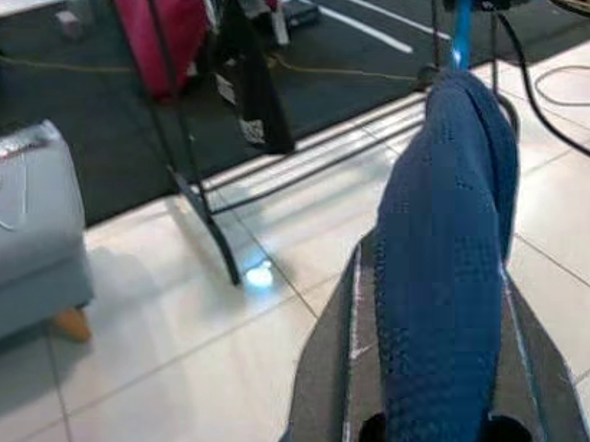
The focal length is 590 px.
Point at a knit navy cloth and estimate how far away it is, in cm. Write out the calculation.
Pixel: (443, 231)
Edge pixels: (377, 287), (502, 300)
Apparent size = √((502 − 377)² + (300 − 287)²) = 126 px
Physical size ≈ 1.6 cm
Distance = focal length × physical size ÷ apparent size = 590 × 1.6 ÷ 126 = 7.5 cm
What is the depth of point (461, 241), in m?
0.079
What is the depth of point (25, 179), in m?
1.246
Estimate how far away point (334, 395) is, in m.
0.069
